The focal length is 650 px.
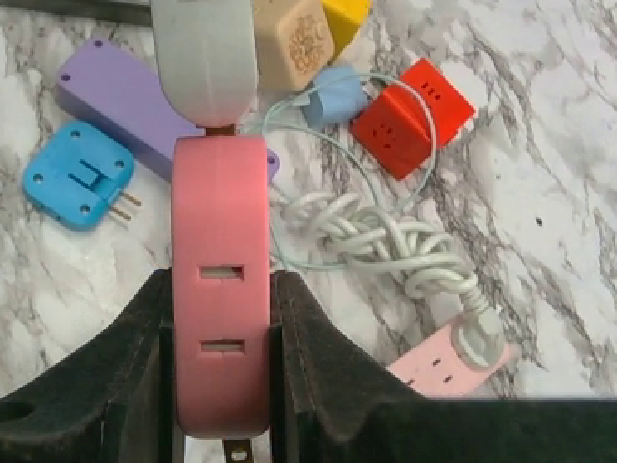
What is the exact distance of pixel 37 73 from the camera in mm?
443

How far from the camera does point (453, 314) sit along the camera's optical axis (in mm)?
502

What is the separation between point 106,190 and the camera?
41.9 cm

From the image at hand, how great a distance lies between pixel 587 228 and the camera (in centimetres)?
58.2

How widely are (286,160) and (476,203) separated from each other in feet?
0.546

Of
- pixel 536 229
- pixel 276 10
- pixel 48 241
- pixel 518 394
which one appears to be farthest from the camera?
pixel 536 229

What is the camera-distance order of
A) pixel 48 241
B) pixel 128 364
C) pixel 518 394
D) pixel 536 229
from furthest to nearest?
pixel 536 229, pixel 518 394, pixel 48 241, pixel 128 364

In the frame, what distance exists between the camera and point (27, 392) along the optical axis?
7.8cm

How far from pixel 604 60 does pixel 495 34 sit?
13.0 centimetres

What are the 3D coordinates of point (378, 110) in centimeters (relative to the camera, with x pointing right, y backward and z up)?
(5.2, -48.6, 9.0)

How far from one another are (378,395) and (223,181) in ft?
0.156

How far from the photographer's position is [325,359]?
0.092m

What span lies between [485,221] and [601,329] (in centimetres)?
12.7

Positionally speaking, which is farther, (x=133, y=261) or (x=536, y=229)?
(x=536, y=229)

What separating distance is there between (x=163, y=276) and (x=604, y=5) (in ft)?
2.335

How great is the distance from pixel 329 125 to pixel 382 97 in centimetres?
5.9

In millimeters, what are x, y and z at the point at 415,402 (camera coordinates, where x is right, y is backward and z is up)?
(5, -35, -9)

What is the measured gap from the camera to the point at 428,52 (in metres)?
0.587

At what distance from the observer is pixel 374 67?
55.7 cm

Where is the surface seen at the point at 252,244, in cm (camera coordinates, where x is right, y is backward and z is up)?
(-0.9, -10.8, -0.2)

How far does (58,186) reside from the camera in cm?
40.6

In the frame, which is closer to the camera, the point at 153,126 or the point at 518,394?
the point at 153,126

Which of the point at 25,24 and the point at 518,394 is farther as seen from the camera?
the point at 518,394
